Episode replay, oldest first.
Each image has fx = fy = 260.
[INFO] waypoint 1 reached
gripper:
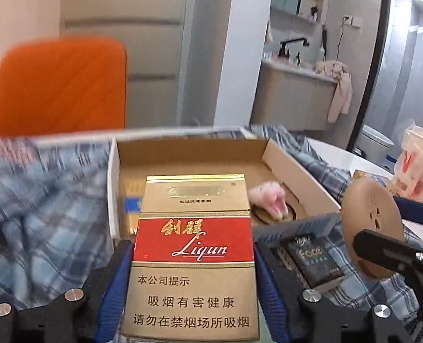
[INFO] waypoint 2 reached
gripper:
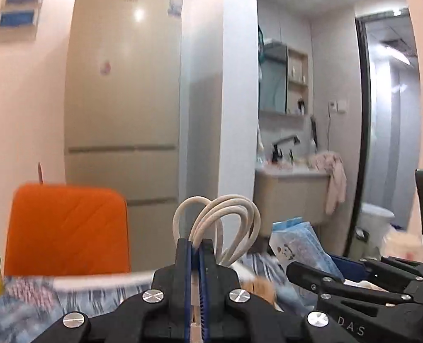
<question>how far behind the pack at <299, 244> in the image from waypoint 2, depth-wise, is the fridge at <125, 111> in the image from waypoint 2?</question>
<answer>820 millimetres.</answer>
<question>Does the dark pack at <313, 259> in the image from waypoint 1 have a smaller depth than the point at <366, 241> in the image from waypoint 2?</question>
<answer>Yes.</answer>
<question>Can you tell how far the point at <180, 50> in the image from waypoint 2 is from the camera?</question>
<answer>1097 millimetres.</answer>
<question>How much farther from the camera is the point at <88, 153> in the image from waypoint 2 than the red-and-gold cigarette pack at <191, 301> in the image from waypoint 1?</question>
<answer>886 millimetres.</answer>
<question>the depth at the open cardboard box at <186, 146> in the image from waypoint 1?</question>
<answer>361 millimetres.</answer>
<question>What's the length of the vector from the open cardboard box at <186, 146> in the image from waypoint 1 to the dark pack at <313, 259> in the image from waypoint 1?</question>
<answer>228 millimetres.</answer>
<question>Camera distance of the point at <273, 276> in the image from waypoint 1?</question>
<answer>90 millimetres.</answer>
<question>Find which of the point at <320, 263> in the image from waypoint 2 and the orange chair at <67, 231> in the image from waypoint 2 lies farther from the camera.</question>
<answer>The orange chair at <67, 231> in the image from waypoint 2.</answer>
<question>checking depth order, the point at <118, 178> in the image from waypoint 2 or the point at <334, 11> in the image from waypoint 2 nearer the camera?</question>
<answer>The point at <118, 178> in the image from waypoint 2.</answer>
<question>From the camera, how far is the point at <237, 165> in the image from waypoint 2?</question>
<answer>1412 millimetres.</answer>
